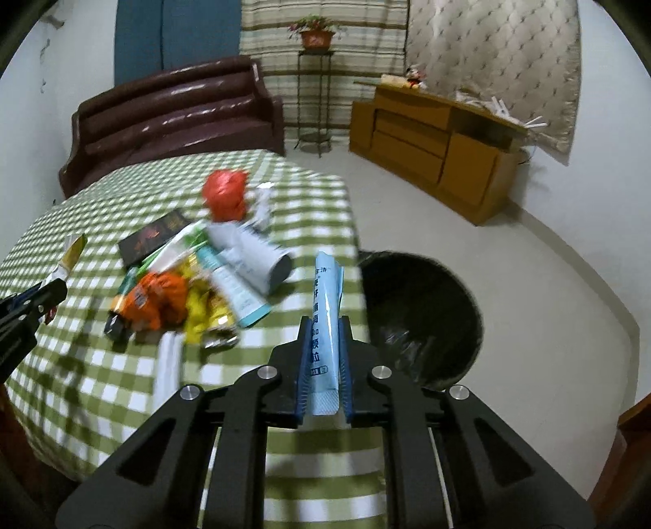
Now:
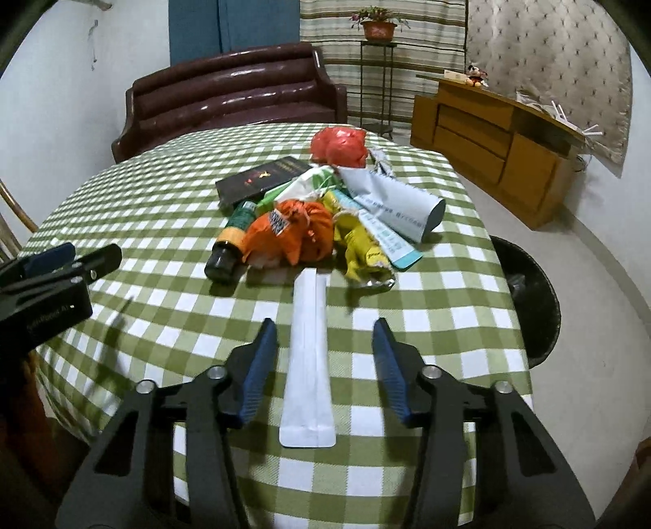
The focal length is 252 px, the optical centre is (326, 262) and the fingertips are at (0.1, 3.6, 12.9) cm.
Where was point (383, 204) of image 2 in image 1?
[241, 259]
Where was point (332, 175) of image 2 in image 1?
[203, 231]
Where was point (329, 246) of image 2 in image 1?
[182, 312]
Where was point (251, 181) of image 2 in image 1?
[141, 243]
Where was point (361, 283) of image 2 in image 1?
[204, 345]
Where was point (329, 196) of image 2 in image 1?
[191, 259]
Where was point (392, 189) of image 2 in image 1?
[247, 244]
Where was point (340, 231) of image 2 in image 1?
[199, 293]
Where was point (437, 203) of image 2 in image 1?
[278, 260]
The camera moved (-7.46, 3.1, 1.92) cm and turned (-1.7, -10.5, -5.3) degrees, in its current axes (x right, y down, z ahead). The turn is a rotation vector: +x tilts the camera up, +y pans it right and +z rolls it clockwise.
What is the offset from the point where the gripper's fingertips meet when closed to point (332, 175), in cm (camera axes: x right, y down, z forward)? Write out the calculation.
Same point in image 1: (203, 231)
Lens distortion: too large to triangulate
Depth ≈ 20.5 cm
Right of the camera ≈ 0.5 cm
Down from the camera ≈ -7.4 cm
Offset = (right, down, depth) − fingertips = (0.5, -7.4, 20.5) − (0.1, 3.6, 12.9) = (0.4, -11.0, 7.6) cm
Between the fingers? no
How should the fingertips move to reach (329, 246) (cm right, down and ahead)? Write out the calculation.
Same point in image 1: (182, 312)
Lens distortion: too large to triangulate
Depth ≈ 15.0 cm
Right of the camera = (x − centre x) × depth ÷ focal length = (329 − 326) × 15.0 ÷ 252 = 0.2 cm
Down from the camera = (y − centre y) × depth ÷ focal length = (246 − 262) × 15.0 ÷ 252 = -1.0 cm
Offset = (right, down, depth) − fingertips = (0.2, -1.0, 15.0) − (0.1, 3.6, 12.9) = (0.1, -4.6, 2.1) cm
Between the fingers? no
